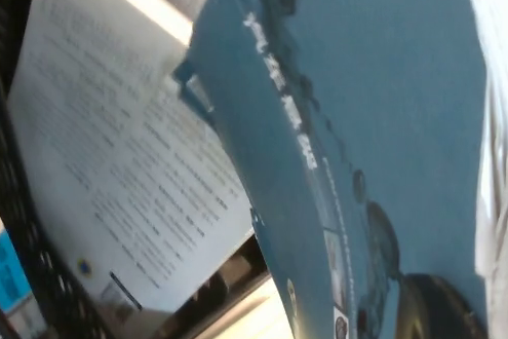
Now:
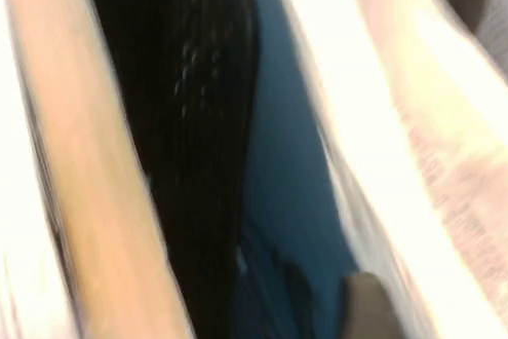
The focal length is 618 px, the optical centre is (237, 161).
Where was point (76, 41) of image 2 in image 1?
out of view
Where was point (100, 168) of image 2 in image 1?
out of view
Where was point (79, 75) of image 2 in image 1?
out of view
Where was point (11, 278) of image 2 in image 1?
out of view
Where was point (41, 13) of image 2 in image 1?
out of view
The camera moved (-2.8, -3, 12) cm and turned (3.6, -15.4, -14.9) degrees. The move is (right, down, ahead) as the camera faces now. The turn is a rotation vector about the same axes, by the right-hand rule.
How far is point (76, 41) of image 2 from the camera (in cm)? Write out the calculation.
In image 1: out of view, so can't triangulate
Depth ≈ 19.6 cm
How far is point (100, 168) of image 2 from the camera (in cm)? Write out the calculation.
In image 1: out of view, so can't triangulate
Depth ≈ 17.7 cm
